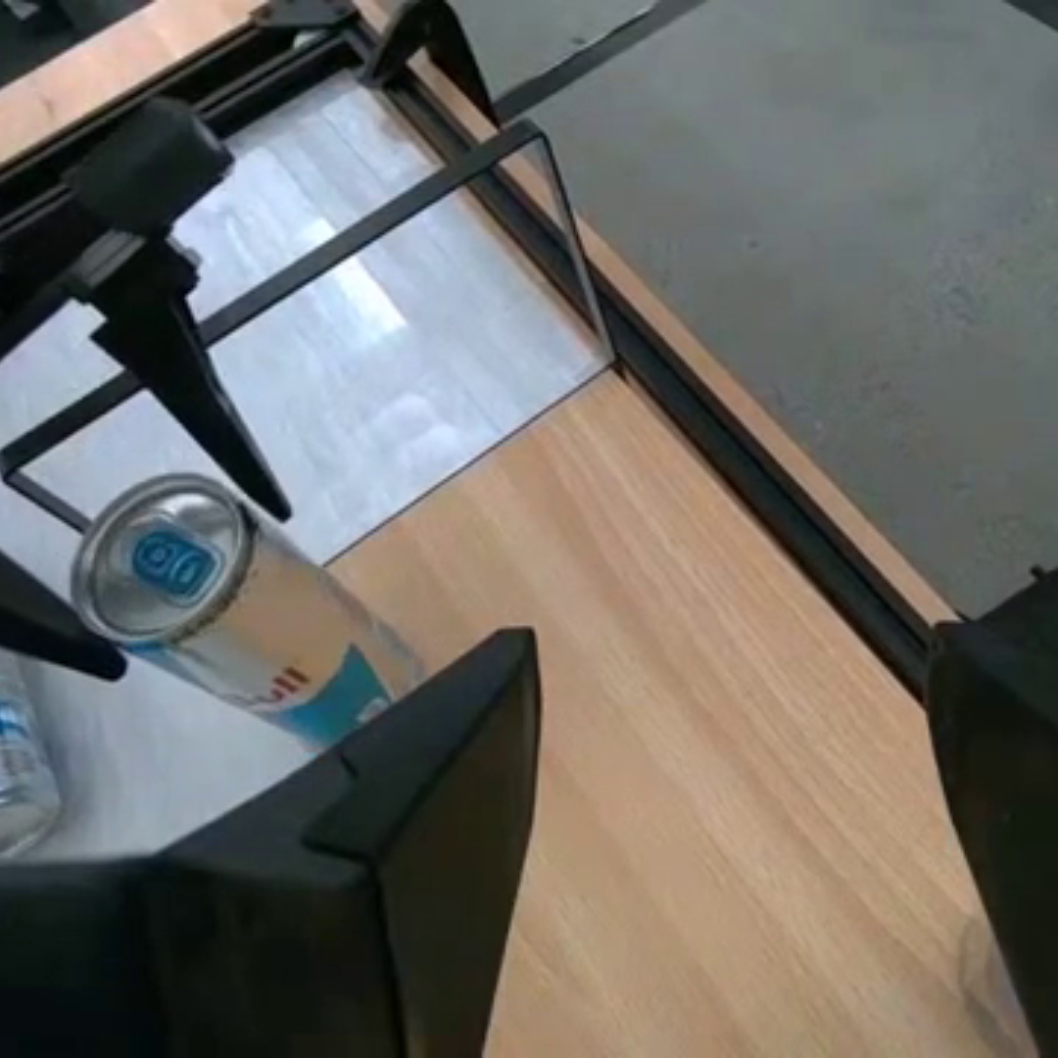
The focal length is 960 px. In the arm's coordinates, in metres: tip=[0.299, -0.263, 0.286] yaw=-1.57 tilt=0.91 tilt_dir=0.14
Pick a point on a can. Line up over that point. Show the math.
Can: pixel (198, 589)
Where the gripper would land: (803, 955)
Offset right in the picture ≈ -0.154 m
Offset up in the picture ≈ 0.081 m
Picture right, in the arm's axes = (cos(yaw), sin(yaw)) = (cos(-1.57), sin(-1.57)) = (0.001, -1.000)
Picture up, in the arm's axes = (-sin(yaw), cos(yaw)) = (1.000, 0.001)
Move = offset right × picture right + offset up × picture up = -0.154 × (0.001, -1.000) + 0.081 × (1.000, 0.001) = (0.081, 0.154) m
Goal = tip + move = (0.299, -0.263) + (0.081, 0.154) = (0.380, -0.109) m
Length of the move = √(0.081² + 0.154²) = 0.174 m
Already lined up (within 0.02 m)? 0.174 ≥ 0.02, so no
